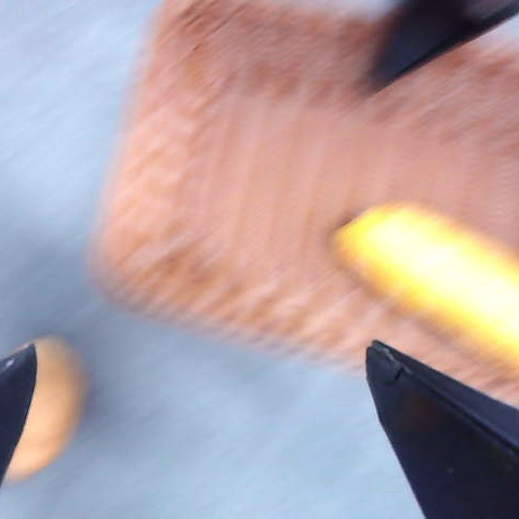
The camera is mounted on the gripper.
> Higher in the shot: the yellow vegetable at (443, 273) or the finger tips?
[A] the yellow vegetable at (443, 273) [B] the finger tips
[A] the yellow vegetable at (443, 273)
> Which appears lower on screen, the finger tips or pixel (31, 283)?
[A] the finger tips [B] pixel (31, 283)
[A] the finger tips
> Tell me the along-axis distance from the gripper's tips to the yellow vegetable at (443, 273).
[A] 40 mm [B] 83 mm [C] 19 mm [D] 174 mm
[D] 174 mm
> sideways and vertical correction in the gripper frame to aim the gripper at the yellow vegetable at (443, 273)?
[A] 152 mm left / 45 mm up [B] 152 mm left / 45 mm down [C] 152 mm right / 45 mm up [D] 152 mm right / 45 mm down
[D] 152 mm right / 45 mm down
